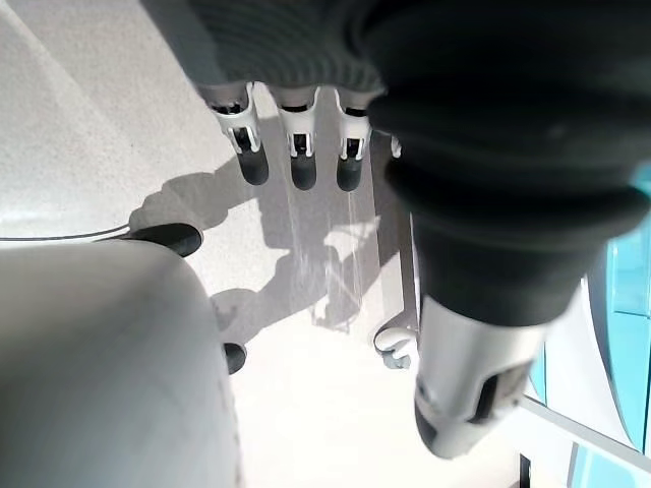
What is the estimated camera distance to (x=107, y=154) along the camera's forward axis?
0.557 m

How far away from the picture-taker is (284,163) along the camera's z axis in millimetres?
692

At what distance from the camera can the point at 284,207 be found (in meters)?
0.703

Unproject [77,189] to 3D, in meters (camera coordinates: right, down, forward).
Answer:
(-0.418, -0.137, 0.543)

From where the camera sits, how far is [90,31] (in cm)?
52.9

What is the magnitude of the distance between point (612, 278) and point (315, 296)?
533mm

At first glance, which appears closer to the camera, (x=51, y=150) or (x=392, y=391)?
(x=51, y=150)

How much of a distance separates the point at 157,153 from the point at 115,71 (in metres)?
0.143

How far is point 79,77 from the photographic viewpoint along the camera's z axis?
0.530 m

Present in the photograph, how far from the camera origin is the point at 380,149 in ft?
2.545

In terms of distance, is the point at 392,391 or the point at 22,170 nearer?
the point at 22,170

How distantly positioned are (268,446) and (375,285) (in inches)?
18.88

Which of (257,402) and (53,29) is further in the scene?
(257,402)

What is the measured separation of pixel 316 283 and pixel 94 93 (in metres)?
0.552

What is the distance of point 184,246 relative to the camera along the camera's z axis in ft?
1.965

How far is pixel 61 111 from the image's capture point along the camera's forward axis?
52.4 cm

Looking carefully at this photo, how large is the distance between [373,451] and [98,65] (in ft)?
3.554

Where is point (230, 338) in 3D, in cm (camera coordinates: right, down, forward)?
(-19.9, 15.3, 68.8)

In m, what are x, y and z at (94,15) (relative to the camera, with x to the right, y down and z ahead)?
(-0.382, -0.428, 0.530)

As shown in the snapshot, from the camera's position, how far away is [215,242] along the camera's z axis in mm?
650

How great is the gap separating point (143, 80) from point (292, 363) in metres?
0.650
